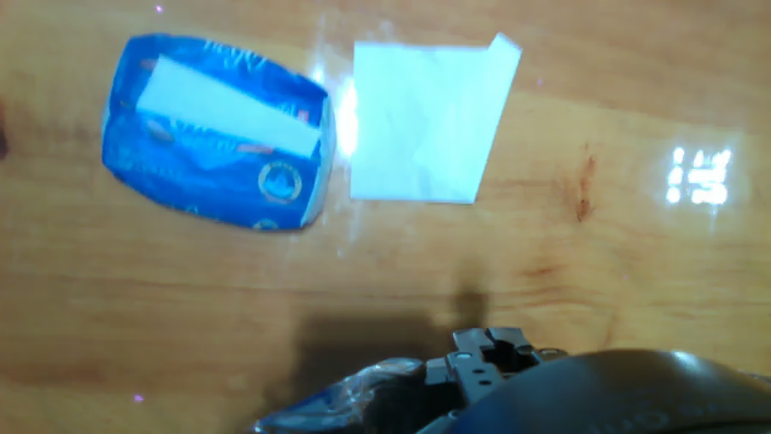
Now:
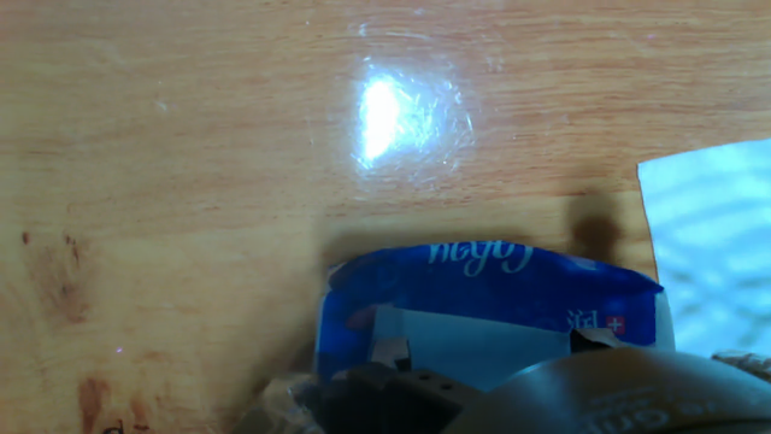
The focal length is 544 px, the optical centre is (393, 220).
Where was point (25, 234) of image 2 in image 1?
out of view
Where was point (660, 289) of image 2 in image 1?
[328, 98]
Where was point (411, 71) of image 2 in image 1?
out of view
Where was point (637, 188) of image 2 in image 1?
[352, 60]
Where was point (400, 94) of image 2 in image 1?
out of view
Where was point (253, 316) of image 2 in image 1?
[92, 71]
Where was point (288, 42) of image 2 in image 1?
out of view
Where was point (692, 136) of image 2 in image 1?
[390, 39]
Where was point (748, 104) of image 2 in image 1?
[428, 29]
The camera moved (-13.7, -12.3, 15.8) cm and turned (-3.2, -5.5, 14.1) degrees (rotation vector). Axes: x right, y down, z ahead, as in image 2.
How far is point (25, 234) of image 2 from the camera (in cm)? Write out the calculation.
In image 1: out of view, so can't triangulate
Estimated depth ≈ 24.8 cm
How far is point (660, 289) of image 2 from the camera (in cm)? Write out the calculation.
In image 1: (328, 98)
Lens distortion: small
Corrected for the turn = (328, 98) rotated by (3.2, 5.5, -14.1) degrees = (348, 81)
Disparity in x = 348 − 660 = -312 px
Pixels from centre = 348 − 393 = -45 px
Depth = (focal length × move right − pixels from centre × move ahead) ÷ disparity = (544 × (-13.7) − (-45) × 15.8) ÷ (-312) = (-7452.8 − (-711)) ÷ (-312) = -6741.8 ÷ (-312) = 21.6 cm
